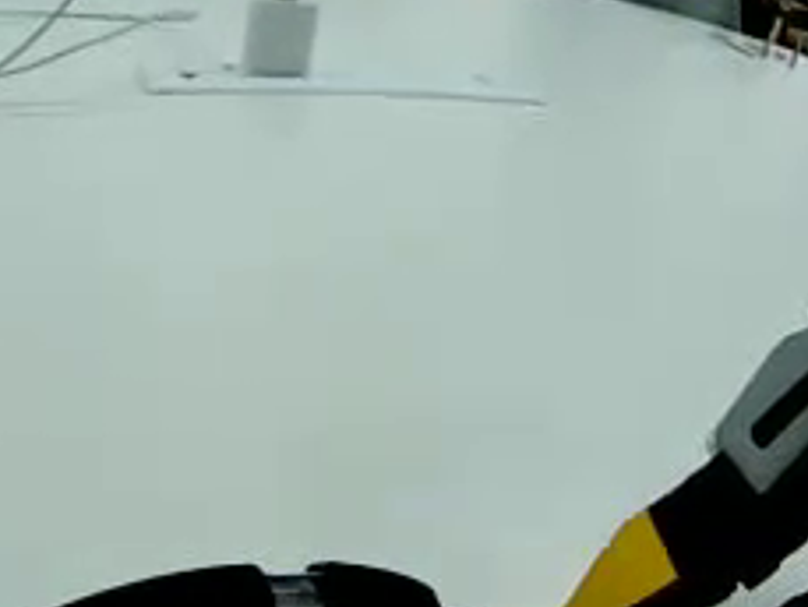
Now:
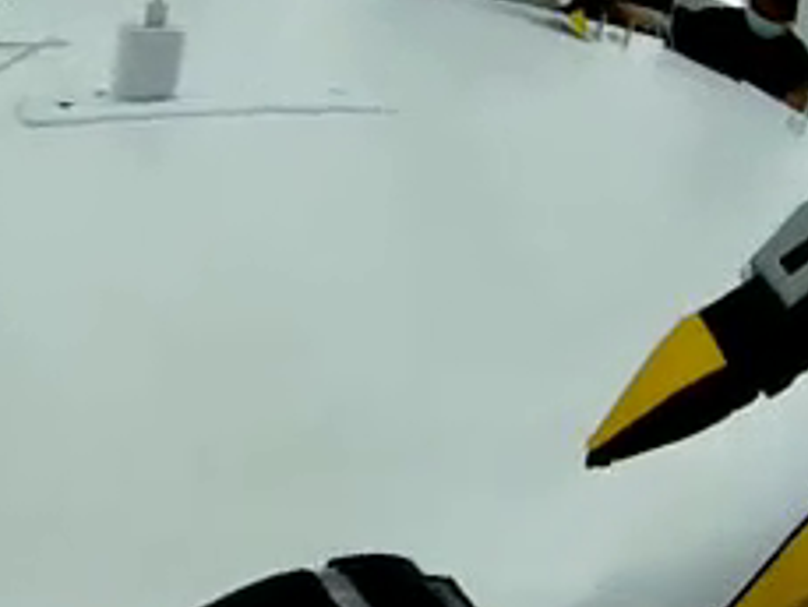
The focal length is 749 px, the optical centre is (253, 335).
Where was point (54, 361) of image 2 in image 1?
[112, 321]
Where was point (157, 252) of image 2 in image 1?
[251, 221]
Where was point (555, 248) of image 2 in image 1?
[698, 254]
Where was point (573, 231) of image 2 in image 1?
[720, 238]
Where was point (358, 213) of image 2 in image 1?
[483, 199]
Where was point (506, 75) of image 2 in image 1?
[663, 81]
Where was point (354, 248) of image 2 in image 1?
[472, 234]
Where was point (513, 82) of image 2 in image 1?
[670, 89]
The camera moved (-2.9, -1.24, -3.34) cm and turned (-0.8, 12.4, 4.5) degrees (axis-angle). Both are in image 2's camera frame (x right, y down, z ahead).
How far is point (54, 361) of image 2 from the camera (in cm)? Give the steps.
In image 1: (112, 321)
Lens distortion: small
With the camera's turn undone = (112, 321) rotated by (0.8, -12.4, -4.5) degrees = (-67, 328)
Shift in x = -67 - 54 = -121 px
Pixels from centre = -67 - 253 = -320 px
Depth = (focal length * move right - pixels from centre * move ahead) / shift = (749 * (-2.9) - (-320) * (-3.34)) / (-121) = (-2172.1 - 1068.8) / (-121) = -3240.9 / (-121) = 26.8 cm
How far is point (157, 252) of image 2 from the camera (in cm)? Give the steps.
In image 1: (251, 221)
Lens distortion: small
With the camera's turn undone = (251, 221) rotated by (0.8, -12.4, -4.5) degrees = (76, 214)
Shift in x = 76 - 157 = -81 px
Pixels from centre = 76 - 253 = -177 px
Depth = (focal length * move right - pixels from centre * move ahead) / shift = (749 * (-2.9) - (-177) * (-3.34)) / (-81) = (-2172.1 - 591.18) / (-81) = -2763.28 / (-81) = 34.1 cm
